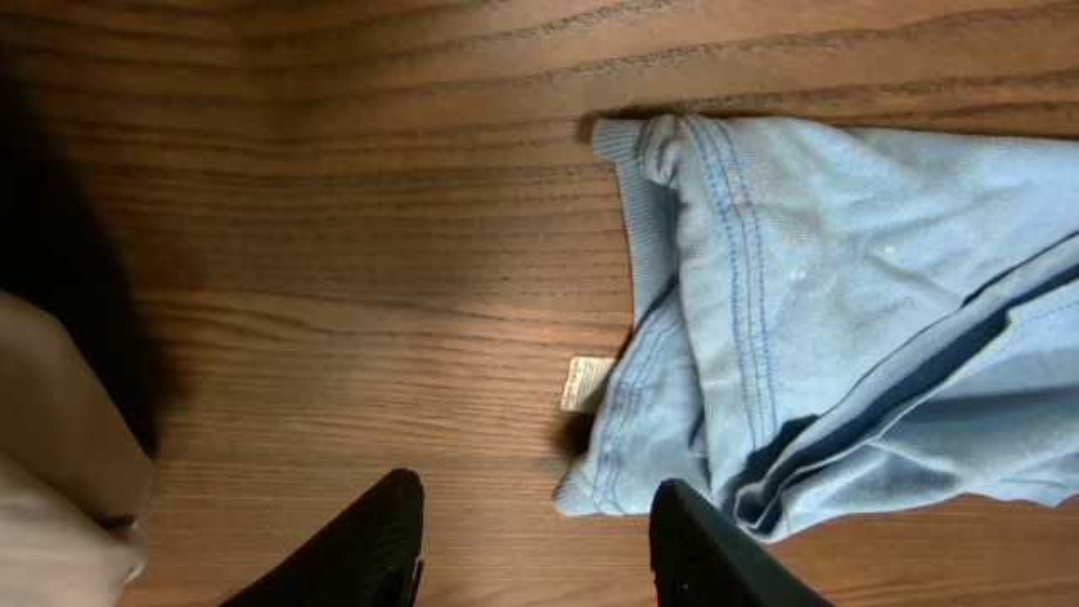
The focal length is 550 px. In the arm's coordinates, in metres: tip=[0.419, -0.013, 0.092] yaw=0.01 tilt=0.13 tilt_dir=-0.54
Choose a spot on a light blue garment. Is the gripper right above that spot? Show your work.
Light blue garment: at (845, 378)
Where the gripper would land: (506, 258)
Offset right in the image ~ 0.132 m
Offset up in the image ~ -0.053 m
Image right, in the arm's axes = (cos(yaw), sin(yaw)) = (cos(0.01), sin(0.01)) = (1.000, 0.010)
Image up, in the arm's axes = (-sin(yaw), cos(yaw)) = (-0.010, 1.000)
Move = offset right * image right + offset up * image up = 0.132 * (1.000, 0.010) + (-0.053) * (-0.010, 1.000) = (0.133, -0.052) m
New position = tip + move = (0.419, -0.013) + (0.133, -0.052) = (0.552, -0.065) m
Distance to move = sqrt(0.133**2 + (-0.052)**2) = 0.143 m
Lined up (within 0.02 m)? 0.143 >= 0.02, so no
